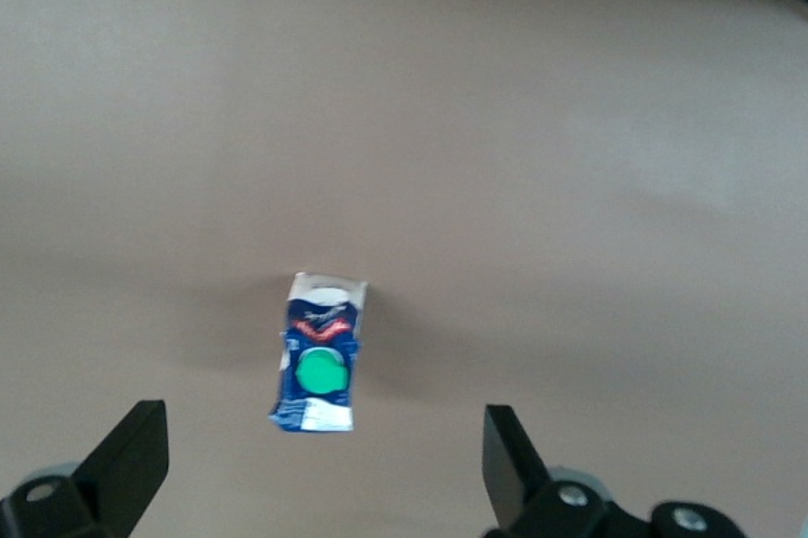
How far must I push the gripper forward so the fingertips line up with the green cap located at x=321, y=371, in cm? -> Counting only the direction the gripper points, the green cap located at x=321, y=371 is ahead of the jaw tips by 22.9 centimeters.
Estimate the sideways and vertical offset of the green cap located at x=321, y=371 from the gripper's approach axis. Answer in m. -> The sideways and vertical offset from the gripper's axis to the green cap located at x=321, y=371 is 0.020 meters to the left and 0.079 meters down.
